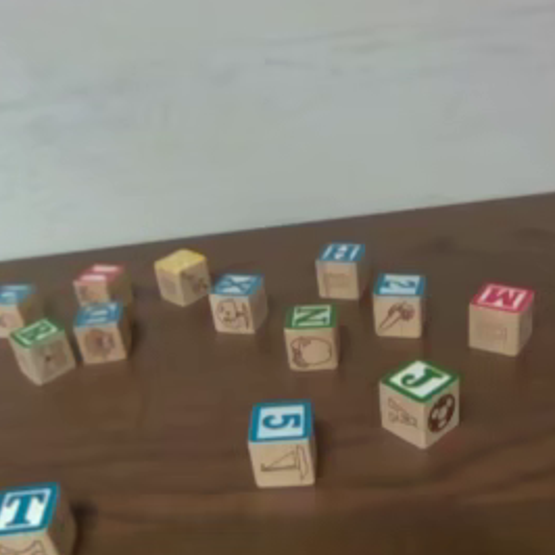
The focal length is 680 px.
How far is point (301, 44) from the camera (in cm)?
54.8
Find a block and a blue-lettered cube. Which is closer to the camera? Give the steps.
Block: pixel (420, 389), depth ≈ 34.0 cm
Blue-lettered cube: pixel (30, 531), depth ≈ 29.6 cm
Depths: 29.6 < 34.0
Closer to the camera: blue-lettered cube
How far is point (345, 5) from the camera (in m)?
0.533
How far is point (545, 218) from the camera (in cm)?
56.1
